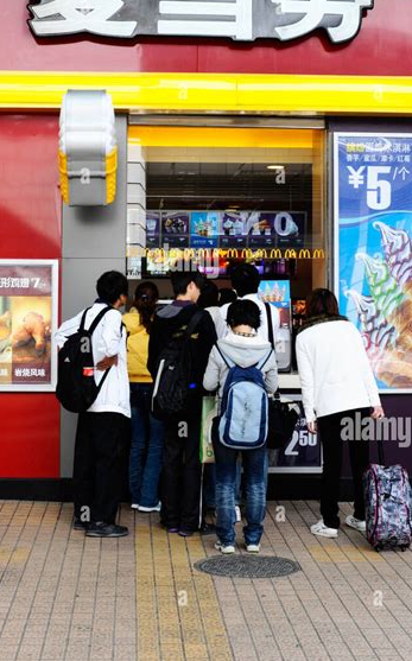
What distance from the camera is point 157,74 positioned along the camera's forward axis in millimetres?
7772

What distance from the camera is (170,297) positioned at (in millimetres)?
8248

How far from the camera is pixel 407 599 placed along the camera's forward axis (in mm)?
5533

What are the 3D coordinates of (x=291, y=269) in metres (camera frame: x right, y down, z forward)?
(0.74, -0.53, 8.31)

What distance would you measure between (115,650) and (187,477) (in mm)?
2112

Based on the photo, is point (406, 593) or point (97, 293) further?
point (97, 293)

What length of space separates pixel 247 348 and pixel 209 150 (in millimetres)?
2653

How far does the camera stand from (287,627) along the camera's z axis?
16.6 ft

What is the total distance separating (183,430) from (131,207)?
7.28ft

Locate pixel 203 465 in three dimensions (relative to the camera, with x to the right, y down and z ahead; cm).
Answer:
(-2, 97, 691)

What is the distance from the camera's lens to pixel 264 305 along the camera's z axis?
7.12 metres

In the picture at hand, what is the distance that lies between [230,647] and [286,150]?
4767 mm

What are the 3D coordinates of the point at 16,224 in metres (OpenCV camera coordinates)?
(-1.57, -0.87, 7.81)

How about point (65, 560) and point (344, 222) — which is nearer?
point (65, 560)

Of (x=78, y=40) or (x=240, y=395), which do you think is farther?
(x=78, y=40)

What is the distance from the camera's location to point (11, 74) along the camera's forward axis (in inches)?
301

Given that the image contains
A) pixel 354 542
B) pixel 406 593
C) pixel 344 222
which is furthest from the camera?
pixel 344 222

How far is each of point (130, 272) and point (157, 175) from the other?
0.87 metres

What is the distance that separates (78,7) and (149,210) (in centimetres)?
177

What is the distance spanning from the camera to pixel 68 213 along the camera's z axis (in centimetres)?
779

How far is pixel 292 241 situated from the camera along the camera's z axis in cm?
828

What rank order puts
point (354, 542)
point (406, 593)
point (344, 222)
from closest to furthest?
point (406, 593) → point (354, 542) → point (344, 222)

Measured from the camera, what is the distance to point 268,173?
836 cm
